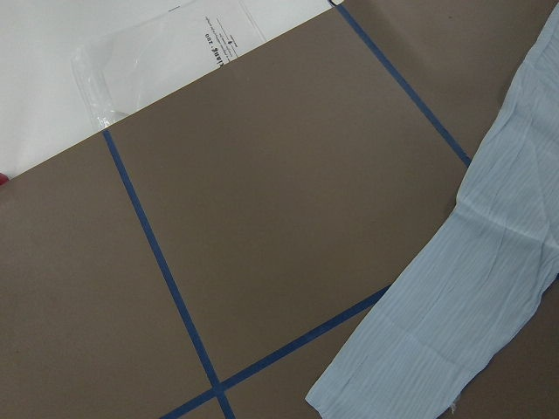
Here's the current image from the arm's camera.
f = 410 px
Question: between the point at x=197, y=349 and the point at x=294, y=90 which is further from camera
Answer: the point at x=294, y=90

Question: Would you say the point at x=275, y=84 is behind the point at x=162, y=382, depth-wise, from the camera's view? Yes or no?
Answer: yes

Question: Say the depth of the point at x=486, y=119.
Answer: 0.532 m

Question: Where along the depth axis is the point at x=543, y=23, counting from the camera?
Answer: 0.568 m

Question: In this photo, does the point at x=456, y=138 lie less than 0.38 m from the point the shot was taken from? Yes or no?
Answer: no

Question: How far are the point at x=456, y=138 and the point at x=486, y=119 from each other?
Answer: 0.049 m

